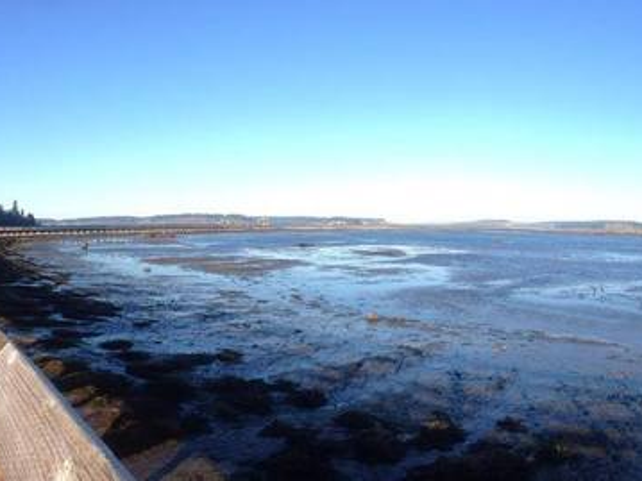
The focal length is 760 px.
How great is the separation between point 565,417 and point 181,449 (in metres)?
4.71

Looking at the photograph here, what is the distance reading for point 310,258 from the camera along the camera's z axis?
4950 cm

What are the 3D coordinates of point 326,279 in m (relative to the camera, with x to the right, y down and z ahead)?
(0.25, 1.63, 31.43)

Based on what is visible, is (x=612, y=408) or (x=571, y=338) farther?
(x=571, y=338)

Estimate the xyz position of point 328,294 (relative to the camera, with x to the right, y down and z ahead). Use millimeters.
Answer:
(258, 1784, 25242)

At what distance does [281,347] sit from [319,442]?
20.2 feet

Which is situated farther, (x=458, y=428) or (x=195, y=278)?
(x=195, y=278)

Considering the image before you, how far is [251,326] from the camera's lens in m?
17.3

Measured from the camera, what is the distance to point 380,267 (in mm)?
39942

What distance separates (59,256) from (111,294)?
27449 millimetres

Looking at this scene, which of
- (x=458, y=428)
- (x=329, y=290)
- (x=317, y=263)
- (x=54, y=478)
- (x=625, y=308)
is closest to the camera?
(x=54, y=478)

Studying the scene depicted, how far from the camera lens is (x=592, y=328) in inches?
677

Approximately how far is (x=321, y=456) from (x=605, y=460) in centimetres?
295

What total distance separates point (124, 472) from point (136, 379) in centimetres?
973

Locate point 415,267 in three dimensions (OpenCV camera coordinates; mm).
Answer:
(5102, 1438, 40494)

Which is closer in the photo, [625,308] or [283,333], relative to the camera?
[283,333]

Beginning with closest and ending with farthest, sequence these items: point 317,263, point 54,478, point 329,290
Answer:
point 54,478
point 329,290
point 317,263

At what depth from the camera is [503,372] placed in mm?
12117

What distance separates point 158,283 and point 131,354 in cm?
1612

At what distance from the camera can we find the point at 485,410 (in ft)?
32.0

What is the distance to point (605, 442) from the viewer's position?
8.36m

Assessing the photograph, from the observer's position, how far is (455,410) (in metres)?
9.73

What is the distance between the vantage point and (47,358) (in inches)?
500
